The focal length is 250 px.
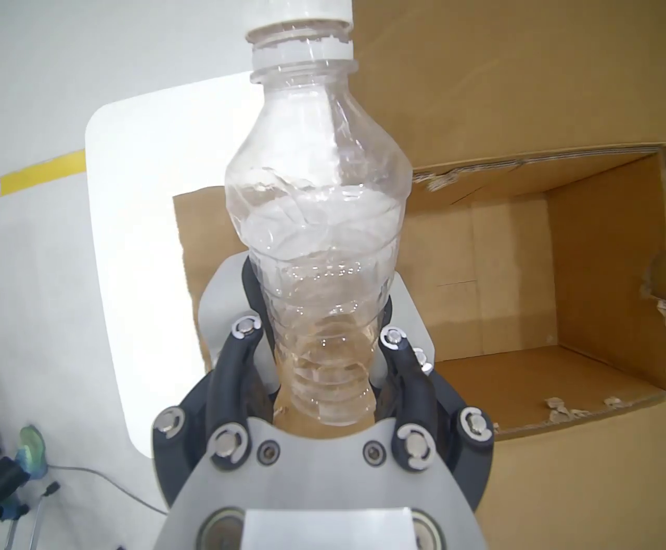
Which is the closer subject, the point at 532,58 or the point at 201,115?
the point at 532,58

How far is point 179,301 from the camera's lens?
0.381 meters

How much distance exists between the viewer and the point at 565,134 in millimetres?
176

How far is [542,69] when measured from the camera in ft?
0.444

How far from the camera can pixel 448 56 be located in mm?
129

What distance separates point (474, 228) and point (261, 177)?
35.8cm

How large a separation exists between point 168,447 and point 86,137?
0.543 m

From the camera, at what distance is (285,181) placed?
7.2cm

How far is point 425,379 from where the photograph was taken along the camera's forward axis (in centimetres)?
7.6

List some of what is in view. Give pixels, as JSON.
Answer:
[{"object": "clear plastic bottle", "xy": [317, 234]}]

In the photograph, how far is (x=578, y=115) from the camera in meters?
0.163

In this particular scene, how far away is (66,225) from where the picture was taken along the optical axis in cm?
101.9

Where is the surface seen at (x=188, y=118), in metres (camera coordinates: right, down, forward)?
(-0.208, -0.242, 0.364)

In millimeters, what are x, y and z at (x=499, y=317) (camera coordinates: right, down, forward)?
(251, 58, 351)

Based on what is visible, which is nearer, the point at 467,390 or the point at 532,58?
the point at 532,58

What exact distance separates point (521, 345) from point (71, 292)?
5.151 ft

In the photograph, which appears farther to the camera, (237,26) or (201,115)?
(237,26)

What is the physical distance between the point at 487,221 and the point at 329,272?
35.3 cm
